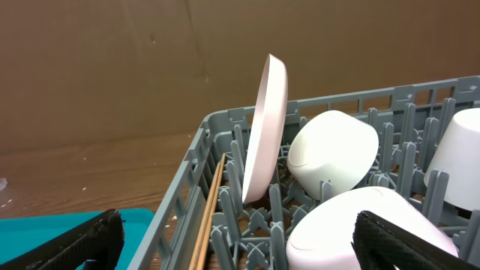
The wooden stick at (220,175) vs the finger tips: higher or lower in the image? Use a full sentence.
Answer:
In the image, the wooden stick at (220,175) appears higher than the finger tips.
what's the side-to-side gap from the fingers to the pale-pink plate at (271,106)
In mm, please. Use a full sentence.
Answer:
I need to move sideways to line up with the pale-pink plate at (271,106), and the move is 29 millimetres right.
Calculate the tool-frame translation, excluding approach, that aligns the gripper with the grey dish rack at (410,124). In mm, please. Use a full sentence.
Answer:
Aligning the claw with the grey dish rack at (410,124) in the end effector's frame takes 263 millimetres right and 69 millimetres down.
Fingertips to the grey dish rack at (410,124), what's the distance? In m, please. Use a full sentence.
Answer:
The Euclidean distance from the gripper fingertips to the grey dish rack at (410,124) is 0.386 metres.
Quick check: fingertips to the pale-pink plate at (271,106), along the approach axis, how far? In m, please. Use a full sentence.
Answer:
The forward distance from the fingertips along the gripper's axis to the pale-pink plate at (271,106) is 0.141 metres.
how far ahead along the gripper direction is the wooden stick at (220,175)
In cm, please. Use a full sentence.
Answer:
The fingertips would draw even with the wooden stick at (220,175) after a forward move of 26.7 centimetres.
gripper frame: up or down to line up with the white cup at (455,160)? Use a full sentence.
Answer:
In the tool frame, pointing straight at the white cup at (455,160) requires the gripper to move down.
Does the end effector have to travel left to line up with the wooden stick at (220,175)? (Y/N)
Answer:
Y
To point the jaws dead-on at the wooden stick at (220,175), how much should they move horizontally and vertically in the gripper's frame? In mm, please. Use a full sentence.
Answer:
The alignment correction needed for the wooden stick at (220,175) in the gripper's frame is 30 millimetres left and 159 millimetres down.
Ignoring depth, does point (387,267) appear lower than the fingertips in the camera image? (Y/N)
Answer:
Y.
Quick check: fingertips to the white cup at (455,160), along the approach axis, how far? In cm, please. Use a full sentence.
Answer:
The approach-axis offset between the TCP and the white cup at (455,160) is 13.5 centimetres.
